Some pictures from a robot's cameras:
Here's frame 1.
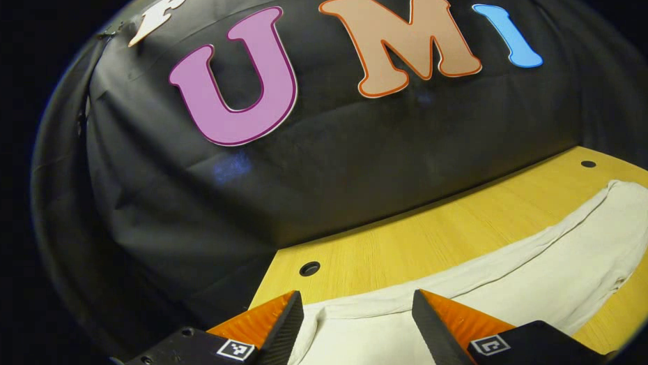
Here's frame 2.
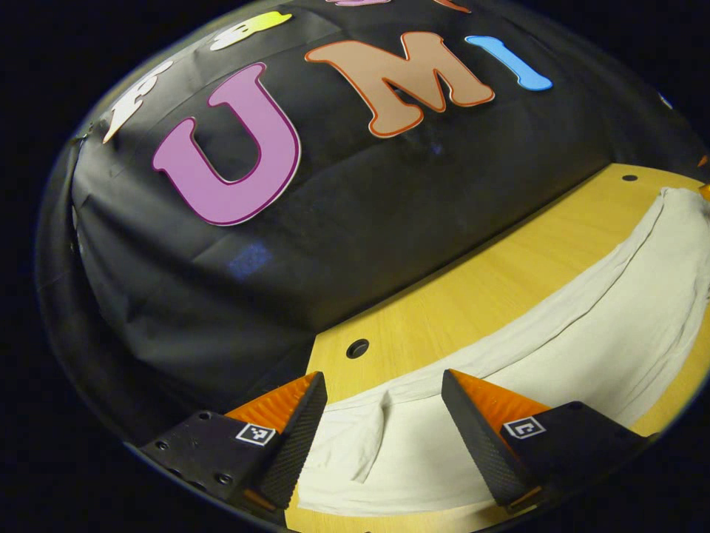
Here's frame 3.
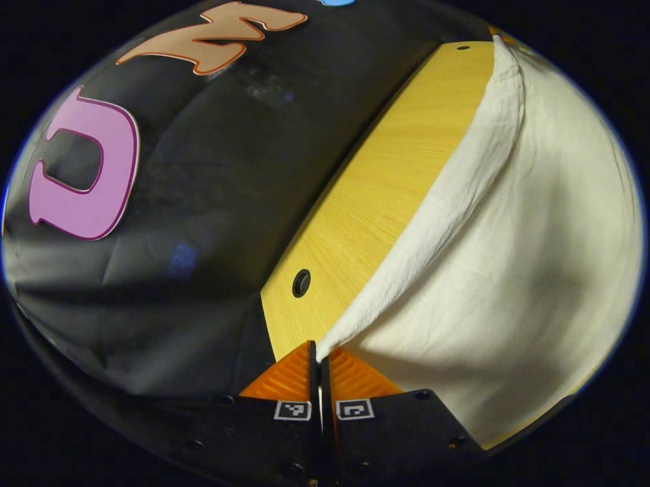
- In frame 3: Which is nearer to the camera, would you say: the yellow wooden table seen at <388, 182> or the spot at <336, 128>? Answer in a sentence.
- Depth-wise, of the yellow wooden table seen at <388, 182> and the spot at <336, 128>, the nearer is the yellow wooden table seen at <388, 182>.
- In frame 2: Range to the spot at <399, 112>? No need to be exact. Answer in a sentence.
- The depth of the spot at <399, 112> is 338 mm.
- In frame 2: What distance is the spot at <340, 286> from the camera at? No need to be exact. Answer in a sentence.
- Measured from the camera, the spot at <340, 286> is 496 mm away.
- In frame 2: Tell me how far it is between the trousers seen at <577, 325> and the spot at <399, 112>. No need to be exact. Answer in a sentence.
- The segment joining the trousers seen at <577, 325> and the spot at <399, 112> has a length of 471 mm.
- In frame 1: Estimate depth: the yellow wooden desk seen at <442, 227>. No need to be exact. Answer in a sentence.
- The picture puts the yellow wooden desk seen at <442, 227> at a depth of 432 mm.
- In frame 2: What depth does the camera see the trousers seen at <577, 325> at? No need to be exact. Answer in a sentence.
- Relative to the camera, the trousers seen at <577, 325> sit at a depth of 188 mm.
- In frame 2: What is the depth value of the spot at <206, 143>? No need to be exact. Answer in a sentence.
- The z-distance from the camera to the spot at <206, 143> is 318 mm.
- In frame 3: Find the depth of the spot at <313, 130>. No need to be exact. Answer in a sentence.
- The distance between the lens and the spot at <313, 130> is 372 mm.
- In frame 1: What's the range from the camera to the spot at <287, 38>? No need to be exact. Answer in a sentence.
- Looking through the camera, the spot at <287, 38> is about 364 mm away.
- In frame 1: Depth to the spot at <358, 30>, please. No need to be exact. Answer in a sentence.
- The z-distance from the camera to the spot at <358, 30> is 360 mm.
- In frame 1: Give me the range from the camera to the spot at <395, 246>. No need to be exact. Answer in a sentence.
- The scene depth at the spot at <395, 246> is 448 mm.
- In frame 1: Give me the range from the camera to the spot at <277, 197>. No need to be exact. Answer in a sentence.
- The spot at <277, 197> lies at roughly 519 mm from the camera.
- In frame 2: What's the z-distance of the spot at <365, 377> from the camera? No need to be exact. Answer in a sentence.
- From where the picture was taken, the spot at <365, 377> is about 371 mm away.
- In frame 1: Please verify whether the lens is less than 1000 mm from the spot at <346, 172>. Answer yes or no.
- yes
